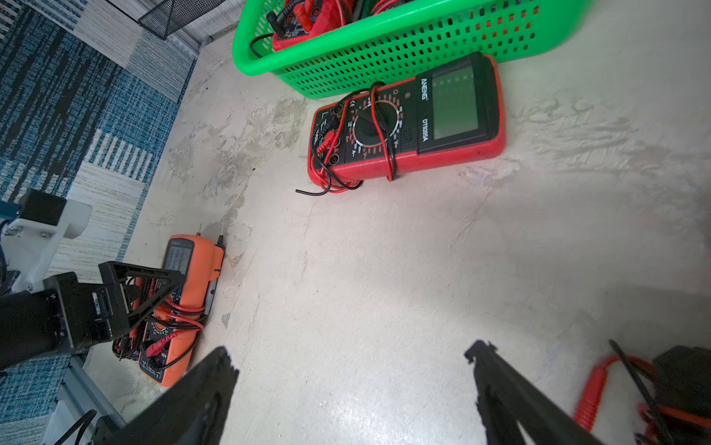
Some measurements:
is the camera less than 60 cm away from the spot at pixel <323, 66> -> yep
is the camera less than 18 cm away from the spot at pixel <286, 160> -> nope
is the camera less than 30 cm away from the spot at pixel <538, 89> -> yep
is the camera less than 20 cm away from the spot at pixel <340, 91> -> nope
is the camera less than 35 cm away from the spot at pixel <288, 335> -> yep
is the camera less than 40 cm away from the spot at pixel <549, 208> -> yep
